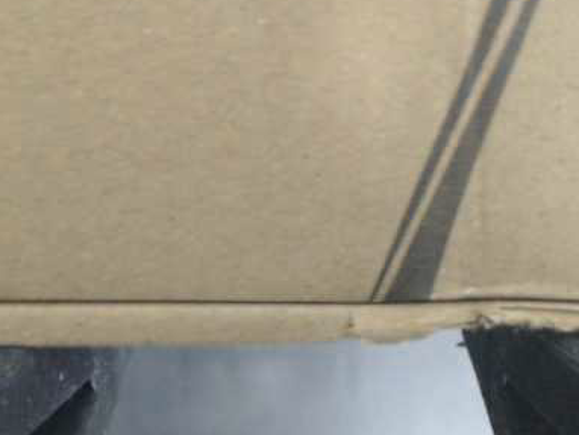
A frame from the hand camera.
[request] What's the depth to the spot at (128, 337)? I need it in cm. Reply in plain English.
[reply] Somewhere near 11.2 cm.
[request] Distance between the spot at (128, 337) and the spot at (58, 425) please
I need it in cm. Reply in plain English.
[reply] Looks like 3.6 cm.
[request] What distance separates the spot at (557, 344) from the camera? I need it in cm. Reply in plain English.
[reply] Its depth is about 11.3 cm.
